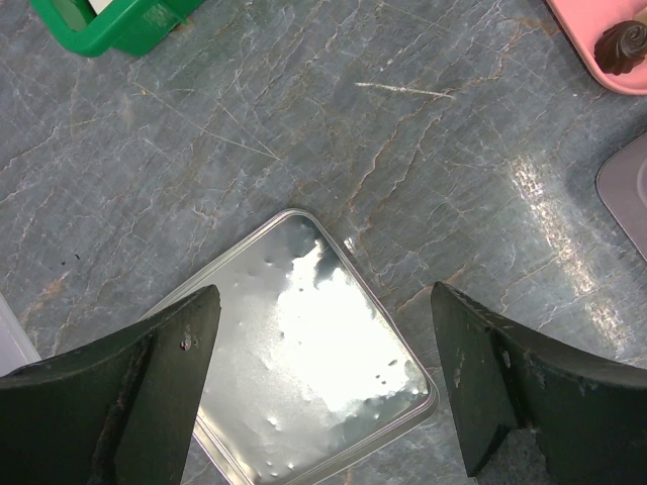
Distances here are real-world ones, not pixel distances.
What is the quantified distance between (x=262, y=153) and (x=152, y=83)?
0.329 feet

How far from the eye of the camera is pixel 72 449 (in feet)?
0.212

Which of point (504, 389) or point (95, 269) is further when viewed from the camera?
point (95, 269)

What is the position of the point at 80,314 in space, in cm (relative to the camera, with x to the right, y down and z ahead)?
(-21.0, 6.0, 33.2)

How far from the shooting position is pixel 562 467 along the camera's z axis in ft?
0.227

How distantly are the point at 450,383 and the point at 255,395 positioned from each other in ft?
0.737

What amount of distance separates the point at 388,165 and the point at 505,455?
21.6 cm

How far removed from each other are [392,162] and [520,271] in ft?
0.382

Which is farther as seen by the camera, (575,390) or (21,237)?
(21,237)

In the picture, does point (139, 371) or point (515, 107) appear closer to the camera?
point (139, 371)

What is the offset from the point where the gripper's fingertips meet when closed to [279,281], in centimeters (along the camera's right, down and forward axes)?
(-3.6, 1.0, 15.0)

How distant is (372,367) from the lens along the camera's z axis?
297mm

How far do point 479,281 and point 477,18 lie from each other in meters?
0.176

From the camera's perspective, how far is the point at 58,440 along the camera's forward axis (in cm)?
6.1

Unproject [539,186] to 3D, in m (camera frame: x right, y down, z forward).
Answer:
(0.141, -0.039, 0.265)

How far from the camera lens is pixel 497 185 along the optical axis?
26.9cm

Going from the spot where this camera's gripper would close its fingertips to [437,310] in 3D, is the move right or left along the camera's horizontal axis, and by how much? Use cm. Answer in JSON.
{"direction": "right", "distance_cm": 4.1}

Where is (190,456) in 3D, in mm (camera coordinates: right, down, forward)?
(-118, 181, 334)

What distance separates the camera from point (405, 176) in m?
0.277

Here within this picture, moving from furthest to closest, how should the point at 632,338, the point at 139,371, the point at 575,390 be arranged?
the point at 632,338
the point at 139,371
the point at 575,390

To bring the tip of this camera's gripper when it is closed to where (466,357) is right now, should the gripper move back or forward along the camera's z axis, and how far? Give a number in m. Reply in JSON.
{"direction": "back", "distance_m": 0.038}

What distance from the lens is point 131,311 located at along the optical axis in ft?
1.063

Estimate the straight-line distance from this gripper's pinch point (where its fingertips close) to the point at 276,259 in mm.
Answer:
153

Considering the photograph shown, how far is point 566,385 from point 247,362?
0.277m

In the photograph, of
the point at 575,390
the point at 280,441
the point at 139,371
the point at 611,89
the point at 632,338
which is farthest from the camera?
the point at 280,441

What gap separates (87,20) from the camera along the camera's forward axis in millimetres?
261

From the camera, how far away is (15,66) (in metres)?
0.311
